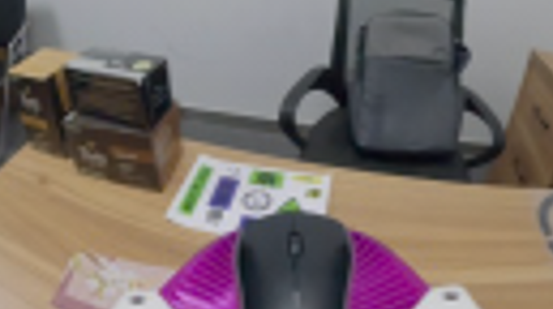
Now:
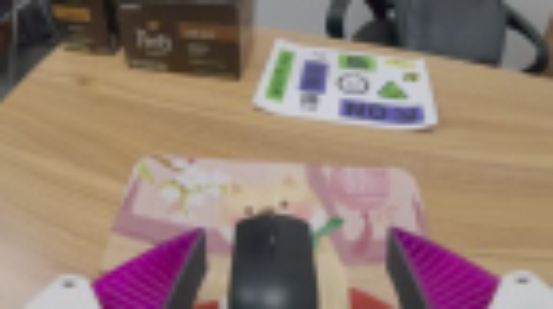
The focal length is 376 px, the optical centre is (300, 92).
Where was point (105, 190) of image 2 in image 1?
[49, 274]
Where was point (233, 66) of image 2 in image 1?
[154, 182]
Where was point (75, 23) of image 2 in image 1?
[36, 130]
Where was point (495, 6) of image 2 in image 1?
[451, 92]
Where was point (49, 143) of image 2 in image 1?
[13, 230]
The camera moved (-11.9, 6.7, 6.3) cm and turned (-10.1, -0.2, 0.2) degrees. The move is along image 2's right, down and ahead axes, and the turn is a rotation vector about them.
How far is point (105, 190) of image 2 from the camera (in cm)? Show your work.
In image 1: (49, 274)
Lens distortion: too large to triangulate
Depth ≈ 29.8 cm
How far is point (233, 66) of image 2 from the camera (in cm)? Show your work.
In image 1: (154, 182)
Lens distortion: too large to triangulate
Depth ≈ 42.4 cm
